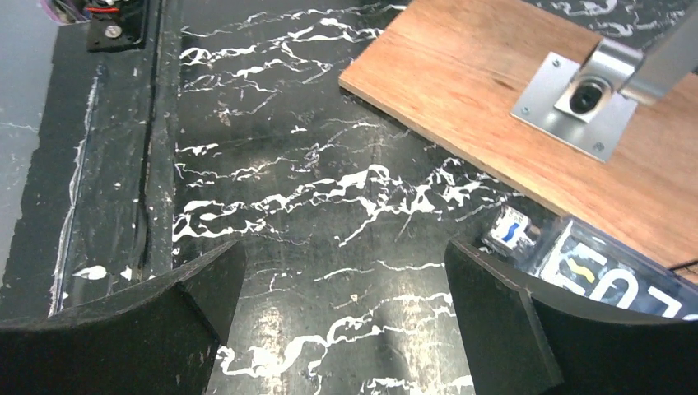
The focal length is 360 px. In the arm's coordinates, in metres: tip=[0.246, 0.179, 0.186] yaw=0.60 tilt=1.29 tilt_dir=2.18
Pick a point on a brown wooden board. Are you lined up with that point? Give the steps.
Brown wooden board: pixel (444, 72)
Where the gripper would land, going straight down: (350, 304)
Offset right in the image: about 0.105 m
Offset up in the image: about 0.238 m
Image right, in the arm's axes = (cos(yaw), sin(yaw)) = (cos(0.60), sin(0.60)) = (0.825, 0.565)
Image up, in the arm's axes = (-sin(yaw), cos(yaw)) = (-0.565, 0.825)
Move = offset right * image right + offset up * image up = 0.105 * (0.825, 0.565) + 0.238 * (-0.565, 0.825) = (-0.048, 0.256) m
Goal = tip + move = (0.246, 0.179) + (-0.048, 0.256) = (0.198, 0.435) m
Length of the move = sqrt((-0.048)^2 + 0.256^2) = 0.260 m
Lined up (within 0.02 m)? 0.260 >= 0.02, so no
